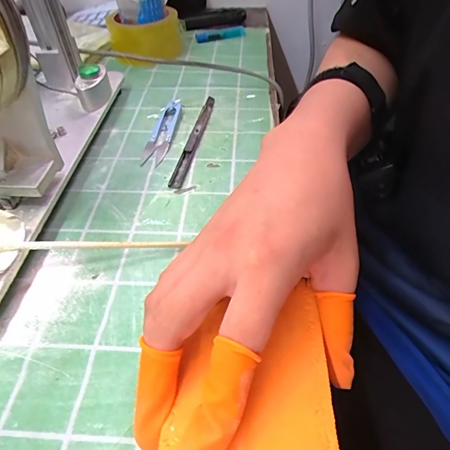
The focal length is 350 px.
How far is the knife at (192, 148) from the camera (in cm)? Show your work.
Edge pixels: (213, 98), (173, 188)
Actual span across the line of sight ~ 10.3 cm
Span in the image = sqrt((213 - 173)**2 + (188 - 98)**2) = 98 px
Distance from the camera = focal length * actual span / span in the image = 350 * 10.3 / 98 = 36.8 cm
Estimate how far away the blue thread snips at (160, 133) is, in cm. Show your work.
Edge pixels: (172, 101), (142, 165)
Actual span across the line of sight ~ 7.5 cm
Span in the image = sqrt((172 - 142)**2 + (165 - 101)**2) = 71 px
Distance from the camera = focal length * actual span / span in the image = 350 * 7.5 / 71 = 37.0 cm
